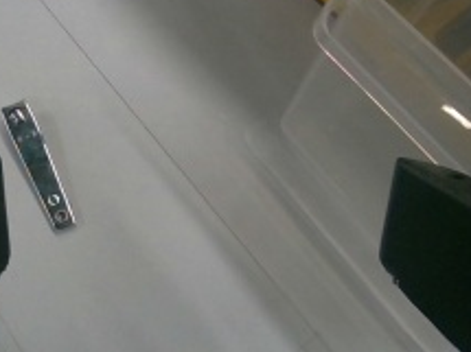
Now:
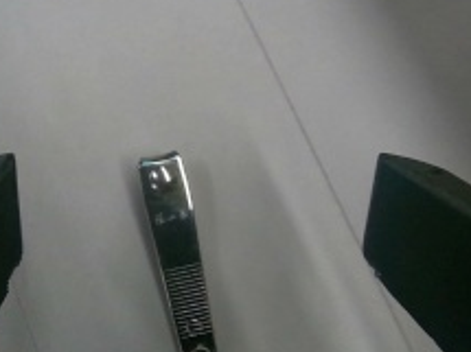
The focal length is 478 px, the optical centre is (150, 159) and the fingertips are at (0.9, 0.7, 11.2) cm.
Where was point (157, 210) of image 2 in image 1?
[18, 134]
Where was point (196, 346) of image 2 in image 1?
[57, 211]
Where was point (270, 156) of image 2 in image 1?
[88, 98]
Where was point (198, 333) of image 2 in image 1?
[57, 201]
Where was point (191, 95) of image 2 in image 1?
[31, 72]
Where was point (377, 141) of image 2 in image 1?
[161, 85]
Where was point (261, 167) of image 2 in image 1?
[85, 107]
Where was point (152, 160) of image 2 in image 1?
[9, 106]
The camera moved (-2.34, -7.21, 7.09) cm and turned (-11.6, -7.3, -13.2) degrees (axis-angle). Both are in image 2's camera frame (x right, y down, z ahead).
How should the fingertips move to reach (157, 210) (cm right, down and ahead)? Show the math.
Same point in image 1: (18, 134)
Lens distortion: small
With the camera's turn undone = (18, 134) rotated by (11.6, 7.3, 13.2) degrees = (98, 14)
Shift in y = 14 - 210 = -196 px
Pixels from centre = 14 - 159 = -145 px
Depth = (focal length * move down - pixels from centre * move ahead) / shift = (478 * (-7.21) - (-145) * 7.09) / (-196) = (-3446.38 - (-1028.05)) / (-196) = -2418.33 / (-196) = 12.3 cm
Right of the camera = (x - centre x) * depth / focal length = (157 - 150) * 12.3 / 478 = 0.2 cm
Down from the camera = (y - centre y) * depth / focal length = (210 - 159) * 12.3 / 478 = 1.3 cm
From the fingertips = (right, down, depth) - fingertips = (0.2, 1.3, 12.3) - (0.9, 0.7, 11.2) = (-0.7, 0.6, 1.1) cm
Between the fingers? maybe
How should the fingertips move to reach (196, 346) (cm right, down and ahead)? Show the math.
Same point in image 1: (57, 211)
Lens distortion: small
With the camera's turn undone = (57, 211) rotated by (11.6, 7.3, 13.2) degrees = (120, 99)
Shift in y = 99 - 346 = -247 px
Pixels from centre = 99 - 159 = -60 px
Depth = (focal length * move down - pixels from centre * move ahead) / shift = (478 * (-7.21) - (-60) * 7.09) / (-247) = (-3446.38 - (-425.4)) / (-247) = -3020.98 / (-247) = 12.2 cm
Right of the camera = (x - centre x) * depth / focal length = (196 - 150) * 12.2 / 478 = 1.2 cm
Down from the camera = (y - centre y) * depth / focal length = (346 - 159) * 12.2 / 478 = 4.8 cm
From the fingertips = (right, down, depth) - fingertips = (1.2, 4.8, 12.2) - (0.9, 0.7, 11.2) = (0.3, 4.1, 1.0) cm
Between the fingers? no
